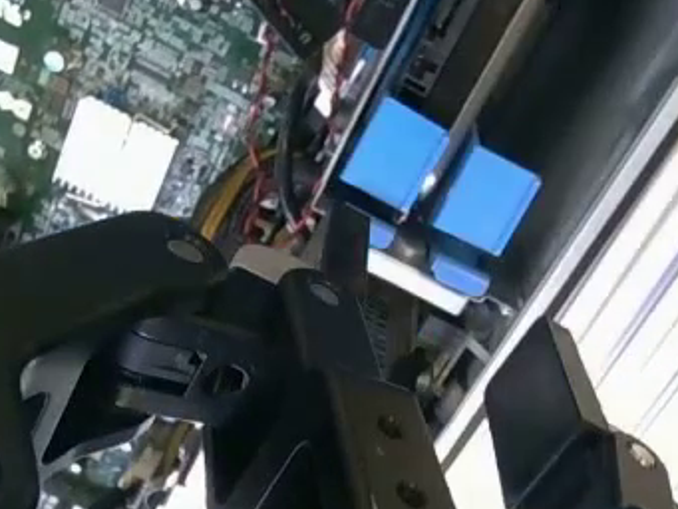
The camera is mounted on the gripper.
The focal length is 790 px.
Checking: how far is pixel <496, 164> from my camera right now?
approx. 217 mm

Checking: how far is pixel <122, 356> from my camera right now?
approx. 102 mm

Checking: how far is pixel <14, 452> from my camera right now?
approx. 70 mm

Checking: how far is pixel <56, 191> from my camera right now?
approx. 382 mm

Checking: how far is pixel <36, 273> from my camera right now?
approx. 92 mm

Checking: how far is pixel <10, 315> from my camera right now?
approx. 85 mm

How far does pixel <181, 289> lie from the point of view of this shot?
approx. 104 mm

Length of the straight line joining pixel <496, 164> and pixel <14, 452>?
approx. 169 mm

